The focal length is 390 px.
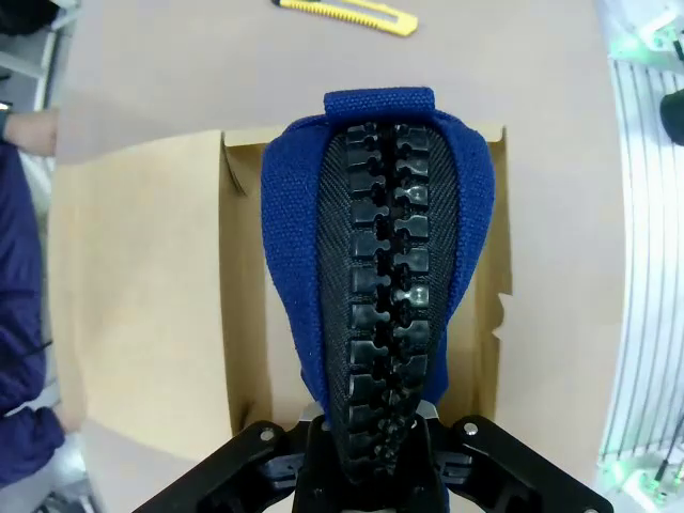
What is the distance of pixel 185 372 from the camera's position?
0.254m

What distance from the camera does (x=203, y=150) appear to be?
9.53 inches

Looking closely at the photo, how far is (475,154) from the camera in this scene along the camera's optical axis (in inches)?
3.25

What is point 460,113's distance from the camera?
30.2 centimetres

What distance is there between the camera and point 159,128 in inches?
13.23

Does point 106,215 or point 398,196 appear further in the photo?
point 106,215

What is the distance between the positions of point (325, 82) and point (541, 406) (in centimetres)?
35.0

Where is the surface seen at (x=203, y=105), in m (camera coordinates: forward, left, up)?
(0.329, 0.130, 0.148)

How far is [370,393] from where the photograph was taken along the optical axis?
0.080 m

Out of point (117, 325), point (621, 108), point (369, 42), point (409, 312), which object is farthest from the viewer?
point (621, 108)

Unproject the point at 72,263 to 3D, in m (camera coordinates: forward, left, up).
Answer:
(0.289, 0.242, -0.001)

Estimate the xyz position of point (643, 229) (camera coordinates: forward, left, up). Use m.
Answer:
(0.411, -0.409, 0.045)

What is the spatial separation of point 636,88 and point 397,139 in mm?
567

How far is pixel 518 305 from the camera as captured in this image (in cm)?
30.5

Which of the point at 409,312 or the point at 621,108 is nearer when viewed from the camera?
the point at 409,312

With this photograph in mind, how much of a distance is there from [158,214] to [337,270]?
0.727 ft

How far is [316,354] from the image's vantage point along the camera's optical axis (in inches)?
3.33

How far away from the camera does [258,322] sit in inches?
12.89

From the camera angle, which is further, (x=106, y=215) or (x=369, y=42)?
(x=369, y=42)

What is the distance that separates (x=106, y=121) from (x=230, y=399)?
317 millimetres

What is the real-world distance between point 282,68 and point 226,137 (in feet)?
0.405

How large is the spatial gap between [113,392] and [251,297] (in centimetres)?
15.1

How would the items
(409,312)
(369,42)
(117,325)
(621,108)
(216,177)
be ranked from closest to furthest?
(409,312)
(216,177)
(117,325)
(369,42)
(621,108)
